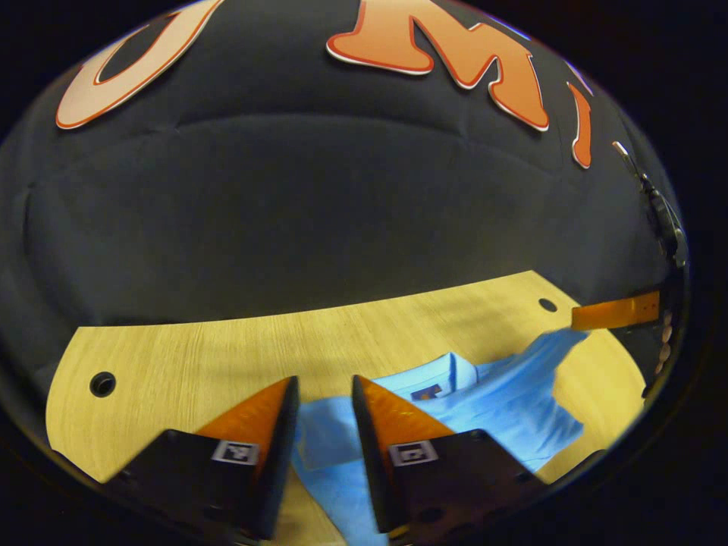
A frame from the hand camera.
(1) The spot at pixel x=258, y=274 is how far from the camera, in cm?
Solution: 28.3 cm, roughly.
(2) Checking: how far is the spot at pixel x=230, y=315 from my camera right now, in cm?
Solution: Depth: 31.7 cm.
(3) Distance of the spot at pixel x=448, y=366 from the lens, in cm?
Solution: I'd estimate 28.9 cm.
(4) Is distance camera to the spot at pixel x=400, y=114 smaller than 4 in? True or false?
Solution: False.
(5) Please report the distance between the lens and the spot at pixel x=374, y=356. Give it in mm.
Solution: Somewhere near 306 mm.
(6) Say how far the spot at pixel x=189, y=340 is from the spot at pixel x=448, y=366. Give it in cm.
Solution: About 36.9 cm.
